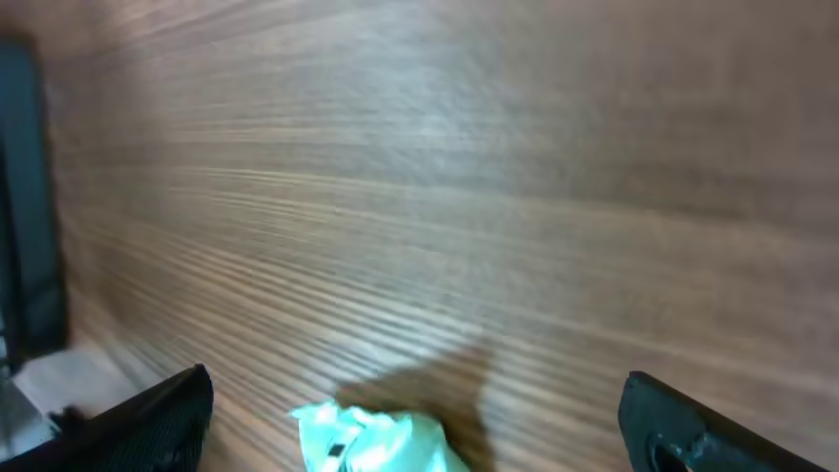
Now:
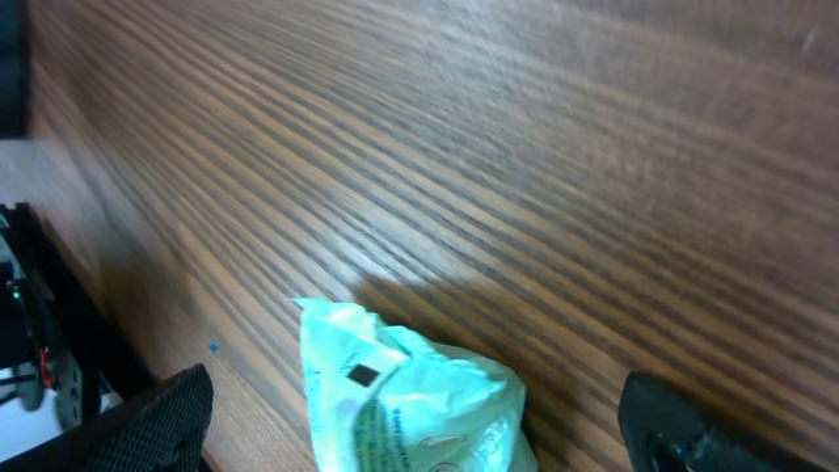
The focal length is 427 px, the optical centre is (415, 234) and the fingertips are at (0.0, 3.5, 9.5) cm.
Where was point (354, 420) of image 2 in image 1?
out of view
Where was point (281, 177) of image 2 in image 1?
[265, 327]
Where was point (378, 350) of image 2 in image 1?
[346, 431]
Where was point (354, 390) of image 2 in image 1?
[331, 461]
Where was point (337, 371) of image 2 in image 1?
[323, 454]
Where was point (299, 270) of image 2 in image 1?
[292, 391]
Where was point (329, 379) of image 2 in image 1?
[319, 461]
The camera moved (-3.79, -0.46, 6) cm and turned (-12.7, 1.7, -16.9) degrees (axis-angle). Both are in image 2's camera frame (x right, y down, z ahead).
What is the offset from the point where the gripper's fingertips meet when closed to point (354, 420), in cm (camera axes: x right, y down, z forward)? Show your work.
Match in image 1: out of view, so can't triangulate
Depth by eye ≈ 10.8 cm
Right of the camera = (x − centre x) × depth / focal length = (354 − 415) × 10.8 / 427 = -1.5 cm
Down from the camera = (y − centre y) × depth / focal length = (420 − 234) × 10.8 / 427 = 4.7 cm
From the fingertips = (right, down, depth) − fingertips = (-1.5, 4.7, 10.8) − (0.0, 3.5, 9.5) = (-1.5, 1.2, 1.3) cm
If I closed now, would that point be between the fingertips? maybe
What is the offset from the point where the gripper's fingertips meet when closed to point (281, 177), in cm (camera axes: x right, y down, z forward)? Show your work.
Match in image 1: (265, 327)
Lens distortion: small
With the camera's turn undone = (265, 327) rotated by (12.7, -1.7, 16.9) degrees = (246, 184)
Parallax in x = 246 − 281 = -35 px
Pixels from centre = 246 − 415 = -169 px
Depth = (focal length × move right − pixels from centre × move ahead) / parallax = (427 × (-3.79) − (-169) × 6) / (-35) = (-1618.33 − (-1014)) / (-35) = -604.33 / (-35) = 17.3 cm
Right of the camera = (x − centre x) × depth / focal length = (281 − 415) × 17.3 / 427 = -5.4 cm
Down from the camera = (y − centre y) × depth / focal length = (177 − 234) × 17.3 / 427 = -2.3 cm
From the fingertips = (right, down, depth) − fingertips = (-5.4, -2.3, 17.3) − (0.0, 3.5, 9.5) = (-5.4, -5.8, 7.8) cm
If I closed now, would that point be between the fingertips? no
